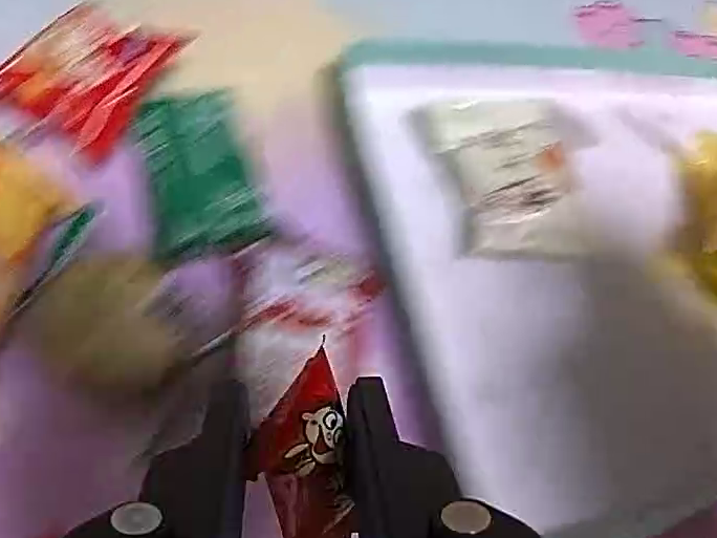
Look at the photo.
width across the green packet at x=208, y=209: 3.7 cm
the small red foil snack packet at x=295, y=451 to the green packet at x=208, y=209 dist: 13.5 cm
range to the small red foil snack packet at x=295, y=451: 11.0 cm
